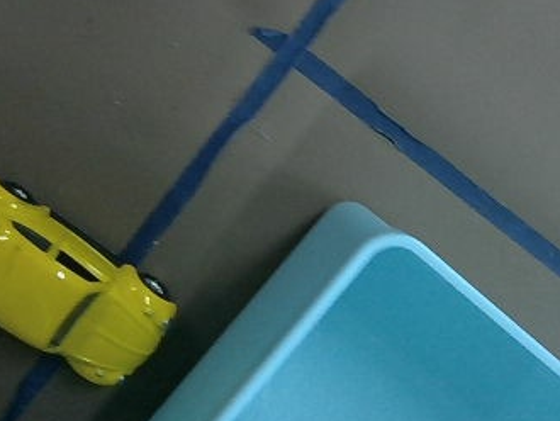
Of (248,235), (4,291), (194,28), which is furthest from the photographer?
(248,235)

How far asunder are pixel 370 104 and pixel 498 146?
6.3 centimetres

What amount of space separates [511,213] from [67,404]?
222 millimetres

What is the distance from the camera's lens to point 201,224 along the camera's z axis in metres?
0.355

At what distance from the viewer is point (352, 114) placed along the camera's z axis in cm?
34.8

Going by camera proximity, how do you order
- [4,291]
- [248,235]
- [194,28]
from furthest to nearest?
1. [248,235]
2. [194,28]
3. [4,291]

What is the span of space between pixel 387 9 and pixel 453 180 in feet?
0.276

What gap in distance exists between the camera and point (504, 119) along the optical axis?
1.160 feet

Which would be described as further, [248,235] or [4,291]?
[248,235]

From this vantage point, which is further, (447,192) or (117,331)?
(447,192)

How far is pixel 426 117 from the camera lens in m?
0.351

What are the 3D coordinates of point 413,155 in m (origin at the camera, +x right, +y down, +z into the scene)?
(0.061, -0.025, 0.354)

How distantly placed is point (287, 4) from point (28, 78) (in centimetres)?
11.5

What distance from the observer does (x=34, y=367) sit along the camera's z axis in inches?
14.33

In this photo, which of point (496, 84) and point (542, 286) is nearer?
point (496, 84)

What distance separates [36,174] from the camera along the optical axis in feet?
1.130

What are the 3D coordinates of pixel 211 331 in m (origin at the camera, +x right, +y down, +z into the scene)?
(-0.031, 0.055, 0.366)

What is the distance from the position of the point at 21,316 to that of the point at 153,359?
7.1 centimetres

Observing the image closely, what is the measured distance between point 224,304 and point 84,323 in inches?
2.61

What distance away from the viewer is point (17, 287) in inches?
12.38

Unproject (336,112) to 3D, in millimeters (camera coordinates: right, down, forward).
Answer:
(25, -44, 348)

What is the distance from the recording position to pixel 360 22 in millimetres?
339

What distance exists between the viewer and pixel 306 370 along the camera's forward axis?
37.1cm
